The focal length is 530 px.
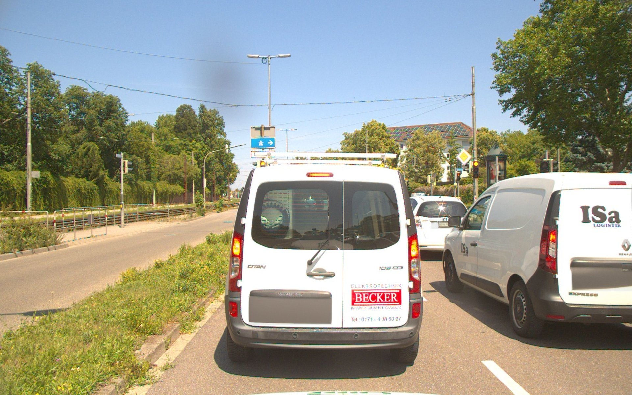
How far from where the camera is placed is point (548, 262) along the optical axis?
543 centimetres

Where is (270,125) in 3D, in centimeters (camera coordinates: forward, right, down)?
(2854, -274, -350)

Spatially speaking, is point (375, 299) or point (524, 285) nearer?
point (375, 299)

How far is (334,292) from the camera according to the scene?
440cm

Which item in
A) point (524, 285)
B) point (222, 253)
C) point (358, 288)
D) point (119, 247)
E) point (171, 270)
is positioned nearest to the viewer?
point (358, 288)

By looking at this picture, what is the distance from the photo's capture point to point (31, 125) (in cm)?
4155

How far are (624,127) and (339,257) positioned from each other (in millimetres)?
39598

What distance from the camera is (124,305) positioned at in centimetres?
646

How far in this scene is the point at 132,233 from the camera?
2331 centimetres

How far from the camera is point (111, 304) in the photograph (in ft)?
21.0

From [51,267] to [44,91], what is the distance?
34555 millimetres

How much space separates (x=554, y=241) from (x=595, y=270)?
558 millimetres

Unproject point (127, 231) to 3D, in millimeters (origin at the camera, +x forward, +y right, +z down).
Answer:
(24114, -8807, 1608)

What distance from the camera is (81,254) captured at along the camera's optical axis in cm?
1464

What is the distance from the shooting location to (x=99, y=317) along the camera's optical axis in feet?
19.0

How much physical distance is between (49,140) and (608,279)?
48473 millimetres

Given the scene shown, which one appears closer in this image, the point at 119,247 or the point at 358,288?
the point at 358,288

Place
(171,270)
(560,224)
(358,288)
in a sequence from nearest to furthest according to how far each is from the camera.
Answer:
(358,288), (560,224), (171,270)

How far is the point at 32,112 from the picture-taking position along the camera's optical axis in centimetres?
4177

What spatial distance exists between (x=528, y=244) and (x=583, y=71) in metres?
35.3

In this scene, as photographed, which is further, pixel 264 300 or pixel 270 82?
pixel 270 82

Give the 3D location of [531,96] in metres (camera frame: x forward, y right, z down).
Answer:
(40.52, 16.00, -7.12)

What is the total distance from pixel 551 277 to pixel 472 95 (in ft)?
122
